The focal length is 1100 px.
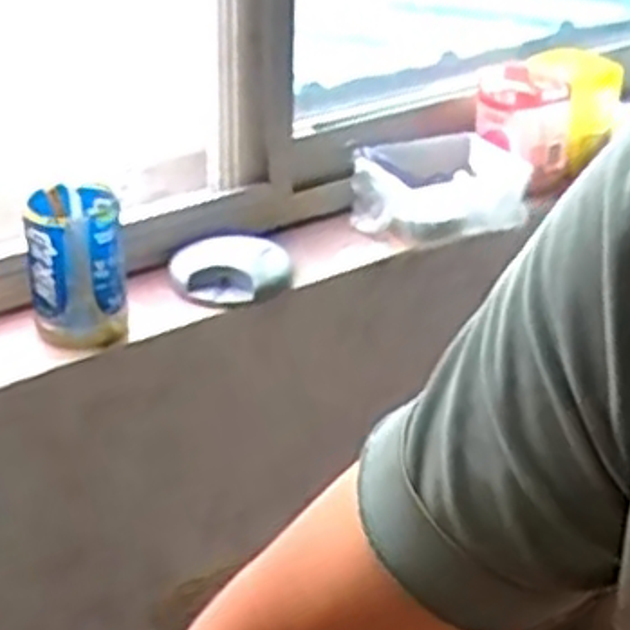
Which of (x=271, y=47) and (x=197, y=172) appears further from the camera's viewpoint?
(x=197, y=172)

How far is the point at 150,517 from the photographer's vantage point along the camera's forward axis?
1046 mm

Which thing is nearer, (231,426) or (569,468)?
(569,468)

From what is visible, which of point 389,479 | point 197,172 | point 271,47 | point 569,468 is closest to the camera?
point 569,468

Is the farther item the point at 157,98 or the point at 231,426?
the point at 157,98

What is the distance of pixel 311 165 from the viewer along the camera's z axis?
1.169m

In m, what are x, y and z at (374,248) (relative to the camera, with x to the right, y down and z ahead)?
(0.060, -0.068, 1.126)

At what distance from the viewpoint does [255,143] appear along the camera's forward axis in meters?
1.100

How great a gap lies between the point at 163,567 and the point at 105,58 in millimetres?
501

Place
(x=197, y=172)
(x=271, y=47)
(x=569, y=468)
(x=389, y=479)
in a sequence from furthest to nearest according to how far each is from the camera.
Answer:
(x=197, y=172) → (x=271, y=47) → (x=389, y=479) → (x=569, y=468)

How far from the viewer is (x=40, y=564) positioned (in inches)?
39.49

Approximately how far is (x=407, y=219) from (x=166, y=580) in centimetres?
42.9

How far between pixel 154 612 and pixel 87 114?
510 millimetres

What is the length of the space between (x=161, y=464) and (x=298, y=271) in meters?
0.233

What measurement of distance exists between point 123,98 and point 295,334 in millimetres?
323

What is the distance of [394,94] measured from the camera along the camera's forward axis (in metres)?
1.278

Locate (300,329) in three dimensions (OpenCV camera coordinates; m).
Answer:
(-0.014, 0.014, 1.075)

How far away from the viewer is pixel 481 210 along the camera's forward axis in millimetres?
1170

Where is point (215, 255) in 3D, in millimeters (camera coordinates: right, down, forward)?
(-96, -58, 1060)

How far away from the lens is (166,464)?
1039 mm

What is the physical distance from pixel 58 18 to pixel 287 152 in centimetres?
29.8

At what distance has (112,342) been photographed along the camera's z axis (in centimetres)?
97.7

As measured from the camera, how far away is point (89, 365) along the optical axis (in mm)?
941
